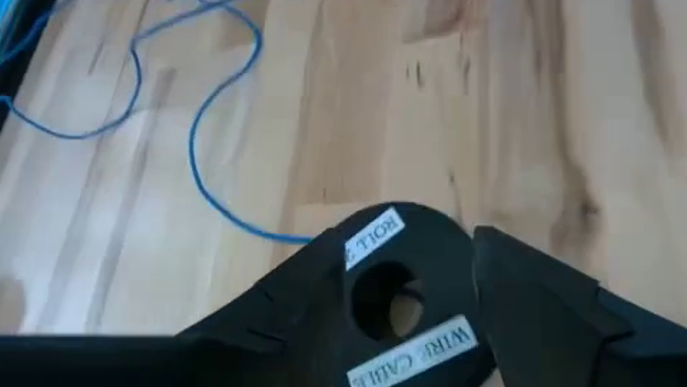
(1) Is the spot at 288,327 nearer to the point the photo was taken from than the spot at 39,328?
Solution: Yes
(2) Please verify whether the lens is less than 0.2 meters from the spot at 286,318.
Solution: Yes
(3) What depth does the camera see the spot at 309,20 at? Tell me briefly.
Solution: 0.265 meters.
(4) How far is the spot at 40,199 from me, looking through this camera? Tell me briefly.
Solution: Around 0.332 meters.
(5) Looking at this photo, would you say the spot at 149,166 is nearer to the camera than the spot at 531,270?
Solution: No
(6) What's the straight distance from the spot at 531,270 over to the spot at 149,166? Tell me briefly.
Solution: roughly 0.259 meters
